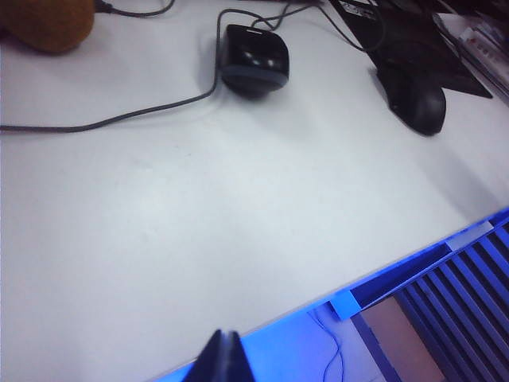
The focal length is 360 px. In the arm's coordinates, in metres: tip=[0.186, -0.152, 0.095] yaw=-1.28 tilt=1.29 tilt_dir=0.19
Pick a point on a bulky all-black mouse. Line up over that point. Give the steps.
Bulky all-black mouse: at (421, 101)
Where the gripper would land: below the image
Error right in the image: about 0.208 m
Error up in the image: about 0.308 m
Image right, in the arm's axes = (cos(yaw), sin(yaw)) = (cos(-1.28), sin(-1.28)) = (0.287, -0.958)
Image up, in the arm's axes = (-sin(yaw), cos(yaw)) = (0.958, 0.287)
Move = error right * image right + error up * image up = 0.208 * (0.287, -0.958) + 0.308 * (0.958, 0.287) = (0.355, -0.111) m
New position = tip + move = (0.186, -0.152) + (0.355, -0.111) = (0.541, -0.263) m
Length of the move = sqrt(0.355^2 + (-0.111)^2) = 0.372 m
Lined up before moving (within 0.02 m)? 0.372 >= 0.02, so no
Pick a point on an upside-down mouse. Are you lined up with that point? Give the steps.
Upside-down mouse: at (253, 56)
Where the gripper would land: below the image
Error right in the image: about 0.010 m
Error up in the image: about 0.222 m
Image right, in the arm's axes = (cos(yaw), sin(yaw)) = (cos(-1.28), sin(-1.28)) = (0.287, -0.958)
Image up, in the arm's axes = (-sin(yaw), cos(yaw)) = (0.958, 0.287)
Move = error right * image right + error up * image up = 0.010 * (0.287, -0.958) + 0.222 * (0.958, 0.287) = (0.216, 0.054) m
New position = tip + move = (0.186, -0.152) + (0.216, 0.054) = (0.402, -0.098) m
Length of the move = sqrt(0.216^2 + 0.054^2) = 0.223 m
Lined up (within 0.02 m)? 0.223 >= 0.02, so no
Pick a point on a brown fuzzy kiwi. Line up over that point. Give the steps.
Brown fuzzy kiwi: at (47, 23)
Where the gripper would land: below the image
Error right in the image: about -0.120 m
Error up in the image: about 0.188 m
Image right, in the arm's axes = (cos(yaw), sin(yaw)) = (cos(-1.28), sin(-1.28)) = (0.287, -0.958)
Image up, in the arm's axes = (-sin(yaw), cos(yaw)) = (0.958, 0.287)
Move = error right * image right + error up * image up = -0.120 * (0.287, -0.958) + 0.188 * (0.958, 0.287) = (0.146, 0.169) m
New position = tip + move = (0.186, -0.152) + (0.146, 0.169) = (0.332, 0.017) m
Length of the move = sqrt(0.146^2 + 0.169^2) = 0.223 m
Lined up before moving (within 0.02 m)? 0.223 >= 0.02, so no
